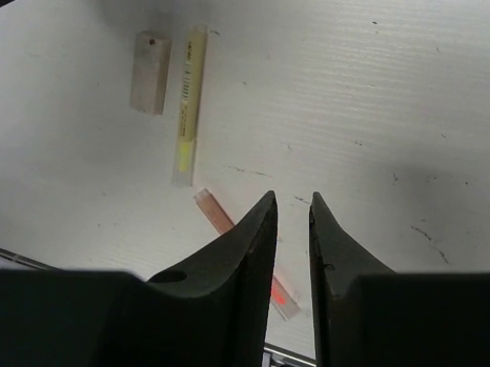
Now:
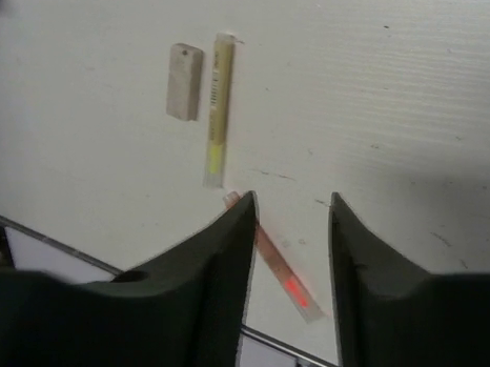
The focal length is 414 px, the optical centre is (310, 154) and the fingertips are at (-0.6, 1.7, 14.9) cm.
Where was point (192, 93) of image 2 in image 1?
[159, 85]
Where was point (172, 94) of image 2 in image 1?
[137, 86]
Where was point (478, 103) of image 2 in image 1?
[464, 102]
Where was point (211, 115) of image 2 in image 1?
[183, 109]
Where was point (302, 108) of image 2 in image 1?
[282, 104]
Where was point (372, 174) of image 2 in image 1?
[355, 170]
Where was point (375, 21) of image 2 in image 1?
[363, 16]
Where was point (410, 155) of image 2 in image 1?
[394, 151]
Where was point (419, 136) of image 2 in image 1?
[404, 133]
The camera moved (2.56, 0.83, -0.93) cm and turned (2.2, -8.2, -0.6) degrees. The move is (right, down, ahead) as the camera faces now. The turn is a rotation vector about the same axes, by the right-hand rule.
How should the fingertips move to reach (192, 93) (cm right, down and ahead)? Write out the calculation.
Match in image 1: (159, 85)
Lens distortion: small
Without the rotation = (159, 85) rotated by (-2.2, 8.2, 0.6) degrees = (224, 102)
Shift in x = 224 - 192 = 32 px
Pixels from centre = 224 - 310 = -86 px
Depth = (focal length · move right - pixels from centre · move ahead) / shift = (414 · 2.56 - (-86) · (-0.93)) / 32 = (1059.84 - 79.98) / 32 = 979.86 / 32 = 30.6 cm
Right of the camera = (x - centre x) · depth / focal length = (192 - 310) · 30.6 / 414 = -8.7 cm
Down from the camera = (y - centre y) · depth / focal length = (93 - 154) · 30.6 / 414 = -4.5 cm
Offset = (right, down, depth) - fingertips = (-8.7, -4.5, 30.6) - (-0.6, 1.7, 14.9) = (-8.1, -6.2, 15.7) cm
Between the fingers? no
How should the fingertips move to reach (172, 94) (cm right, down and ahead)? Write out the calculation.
Match in image 1: (137, 86)
Lens distortion: small
Without the rotation = (137, 86) rotated by (-2.2, 8.2, 0.6) degrees = (204, 104)
Shift in x = 204 - 172 = 32 px
Pixels from centre = 204 - 310 = -106 px
Depth = (focal length · move right - pixels from centre · move ahead) / shift = (414 · 2.56 - (-106) · (-0.93)) / 32 = (1059.84 - 98.58) / 32 = 961.26 / 32 = 30.0 cm
Right of the camera = (x - centre x) · depth / focal length = (172 - 310) · 30.0 / 414 = -10.0 cm
Down from the camera = (y - centre y) · depth / focal length = (94 - 154) · 30.0 / 414 = -4.3 cm
Offset = (right, down, depth) - fingertips = (-10.0, -4.3, 30.0) - (-0.6, 1.7, 14.9) = (-9.4, -6.0, 15.1) cm
Between the fingers? no
